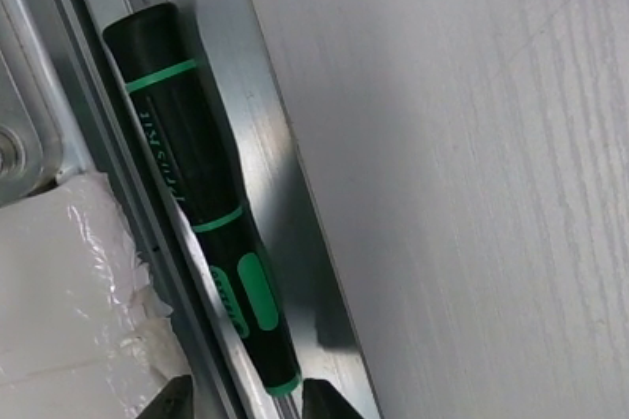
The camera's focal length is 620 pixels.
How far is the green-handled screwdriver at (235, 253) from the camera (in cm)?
14.1
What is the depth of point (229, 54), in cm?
12.5
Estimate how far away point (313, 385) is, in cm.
13.6
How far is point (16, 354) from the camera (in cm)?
15.6
